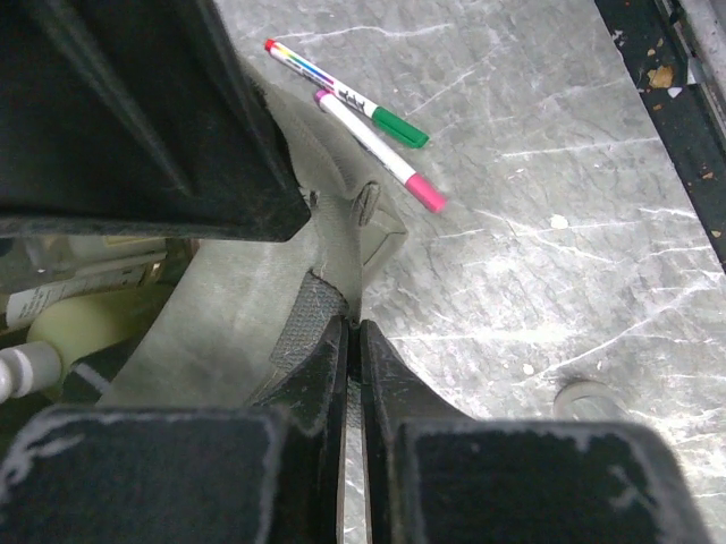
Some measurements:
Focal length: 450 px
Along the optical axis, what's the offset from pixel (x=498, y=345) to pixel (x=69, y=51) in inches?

-9.6

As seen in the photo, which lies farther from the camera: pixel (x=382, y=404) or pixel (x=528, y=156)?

pixel (x=528, y=156)

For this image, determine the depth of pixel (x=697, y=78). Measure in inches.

10.6

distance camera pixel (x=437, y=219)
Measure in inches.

12.6

